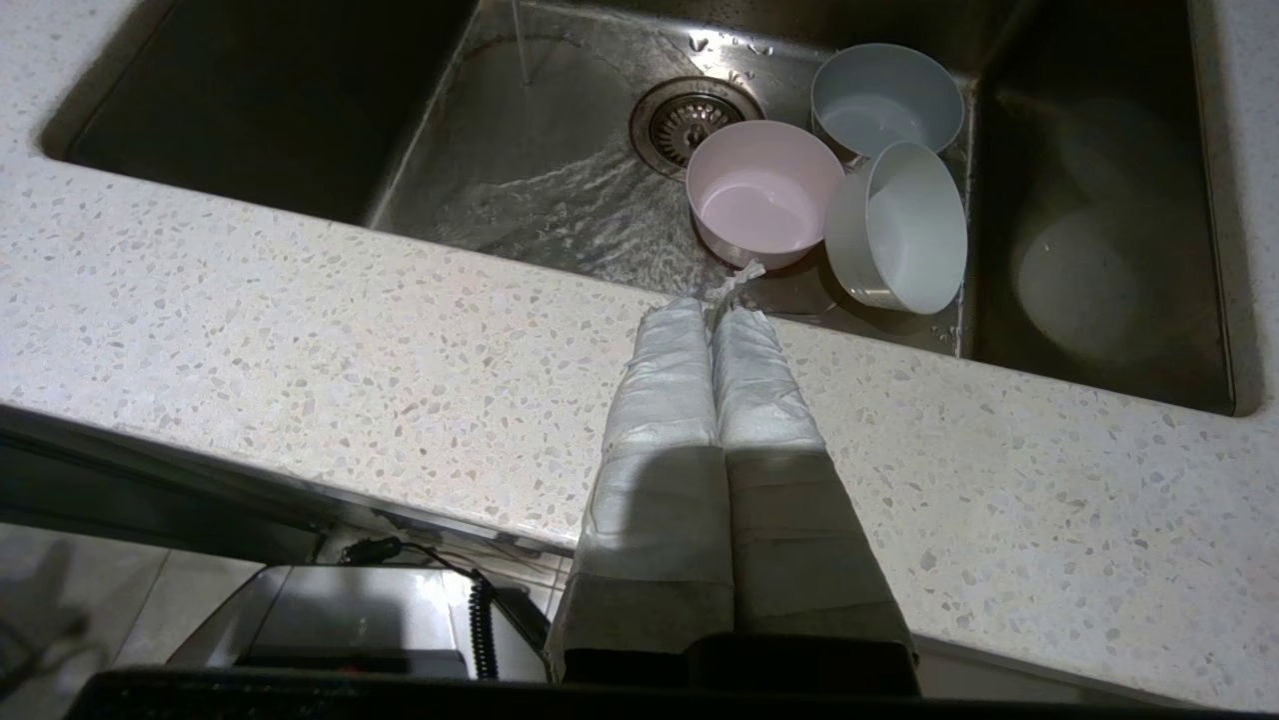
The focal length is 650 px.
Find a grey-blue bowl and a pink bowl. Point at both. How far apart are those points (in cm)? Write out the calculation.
Grey-blue bowl: pixel (885, 98), depth ~ 53.0 cm
Pink bowl: pixel (762, 191), depth ~ 50.9 cm
Difference across the image ~ 13.5 cm
Depth difference = 53.0 - 50.9 = 2.1 cm
Straight-line distance = sqrt(difference across the image**2 + depth difference**2) = sqrt(13.5**2 + 2.1**2) = 13.7 cm
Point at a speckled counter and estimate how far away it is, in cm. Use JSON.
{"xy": [300, 329], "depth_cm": 23.6}
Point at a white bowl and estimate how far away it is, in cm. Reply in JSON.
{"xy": [904, 229], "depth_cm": 45.2}
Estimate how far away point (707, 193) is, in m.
0.501
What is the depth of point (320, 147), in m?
0.442
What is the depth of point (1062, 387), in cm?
22.3
